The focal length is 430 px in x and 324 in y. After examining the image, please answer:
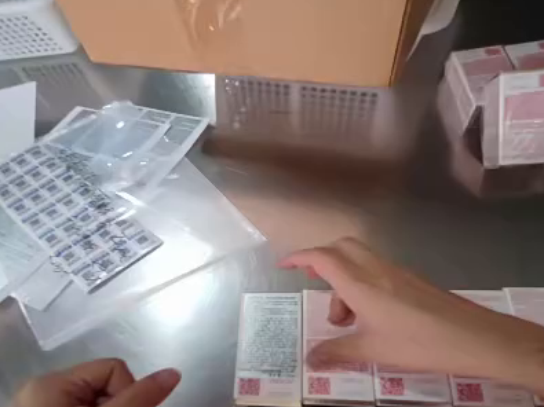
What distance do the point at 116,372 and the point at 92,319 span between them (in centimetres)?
16.5

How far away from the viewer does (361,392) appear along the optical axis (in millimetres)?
274

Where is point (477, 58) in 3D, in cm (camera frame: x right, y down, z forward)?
(20.1, -18.7, 45.7)

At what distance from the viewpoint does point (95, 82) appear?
27.51 inches

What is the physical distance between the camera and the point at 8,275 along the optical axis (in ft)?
1.365

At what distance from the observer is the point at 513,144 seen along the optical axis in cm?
38.2

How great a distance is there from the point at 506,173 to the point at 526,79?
11.1cm

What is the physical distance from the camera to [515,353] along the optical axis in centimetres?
20.6

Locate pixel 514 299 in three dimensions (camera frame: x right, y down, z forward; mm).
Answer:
(168, 89, 303)

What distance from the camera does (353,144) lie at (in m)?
0.581

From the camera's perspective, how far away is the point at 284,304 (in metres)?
0.320

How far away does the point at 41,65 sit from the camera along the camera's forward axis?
2.286ft

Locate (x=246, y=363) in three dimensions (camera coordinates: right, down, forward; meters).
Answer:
(-0.018, 0.150, 0.295)

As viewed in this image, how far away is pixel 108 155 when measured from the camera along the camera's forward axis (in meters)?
0.507
